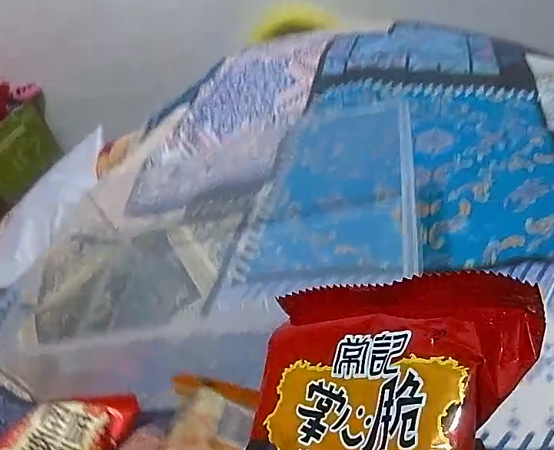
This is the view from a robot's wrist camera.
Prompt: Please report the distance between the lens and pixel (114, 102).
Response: 1.627 metres

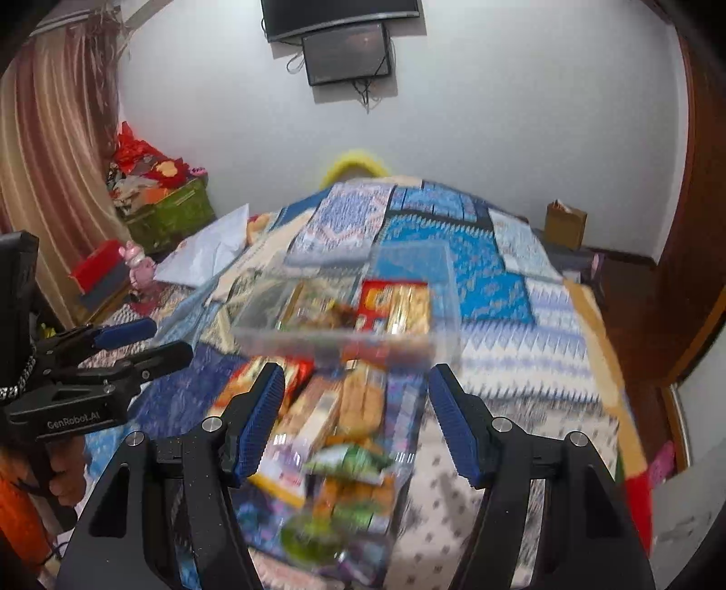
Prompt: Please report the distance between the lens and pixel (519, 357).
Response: 0.284 metres

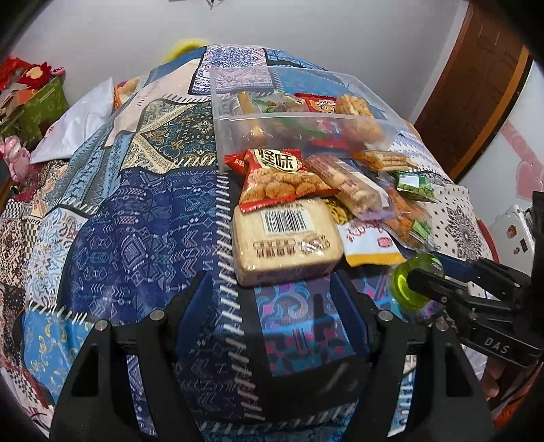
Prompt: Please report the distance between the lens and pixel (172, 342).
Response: 0.061 metres

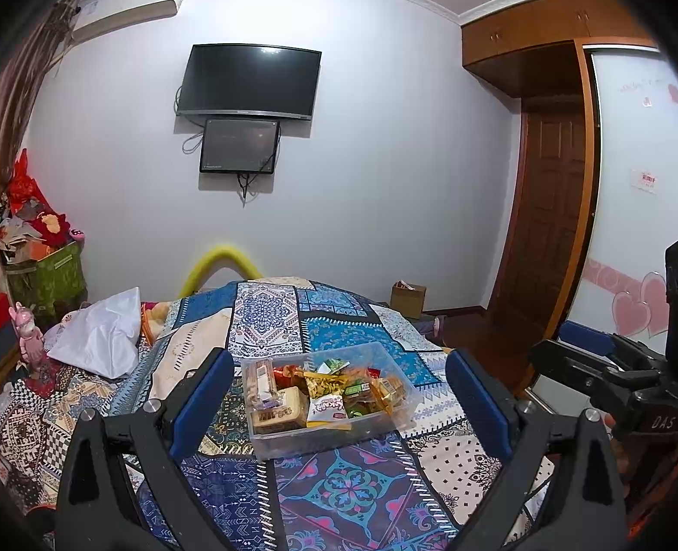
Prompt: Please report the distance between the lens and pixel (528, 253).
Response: 1.736 metres

